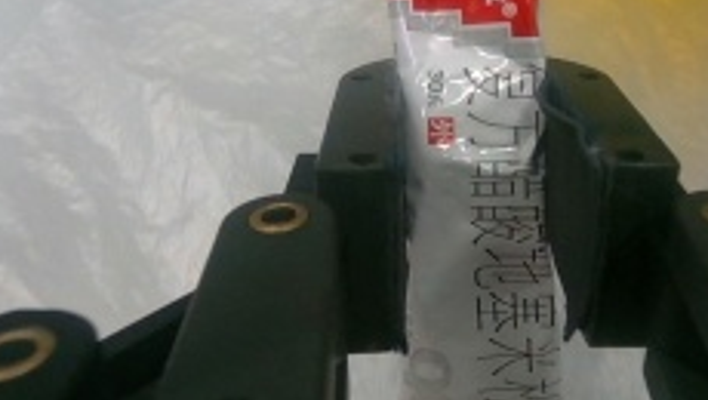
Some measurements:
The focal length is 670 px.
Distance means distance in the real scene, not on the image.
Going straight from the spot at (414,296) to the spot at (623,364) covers 56 mm.
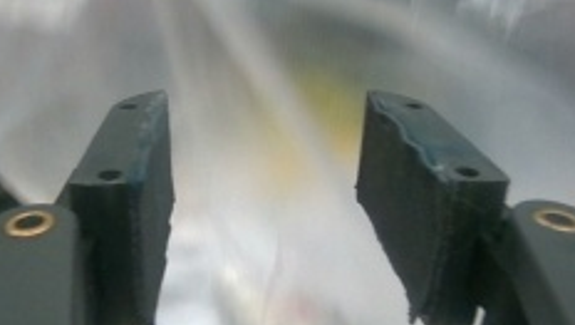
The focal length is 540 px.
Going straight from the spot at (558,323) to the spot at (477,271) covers 23 mm.
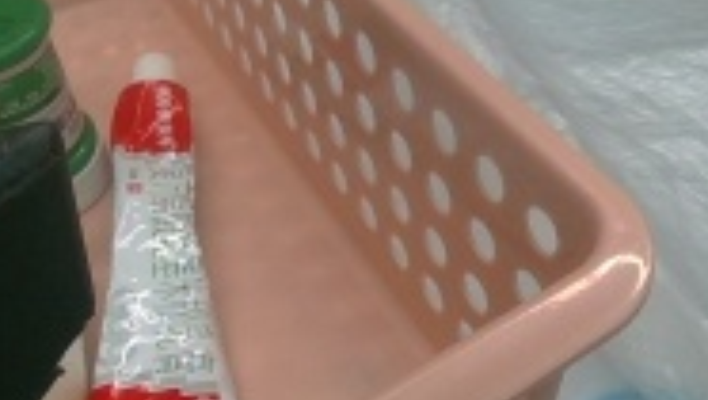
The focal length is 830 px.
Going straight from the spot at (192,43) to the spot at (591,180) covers 201 mm.
